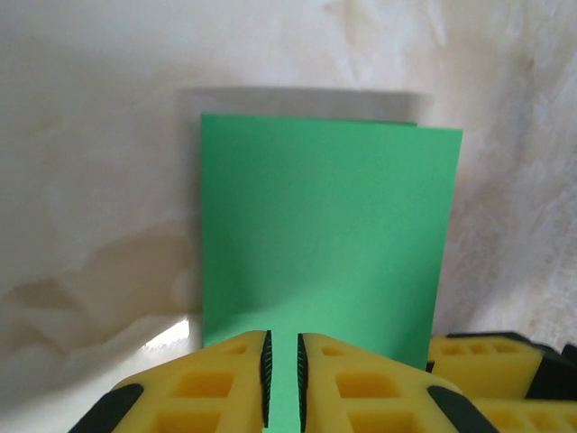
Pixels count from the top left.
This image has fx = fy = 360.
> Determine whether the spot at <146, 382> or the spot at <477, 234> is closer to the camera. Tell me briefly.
Pretty sure it's the spot at <146, 382>.
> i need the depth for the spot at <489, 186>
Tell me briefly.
Around 0.192 meters.
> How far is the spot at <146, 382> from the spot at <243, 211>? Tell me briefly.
About 0.048 meters.
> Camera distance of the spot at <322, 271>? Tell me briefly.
It's 0.116 meters away.
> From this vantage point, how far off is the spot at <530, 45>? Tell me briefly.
0.183 meters from the camera.
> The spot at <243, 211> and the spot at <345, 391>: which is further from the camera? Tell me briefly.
The spot at <243, 211> is further away.
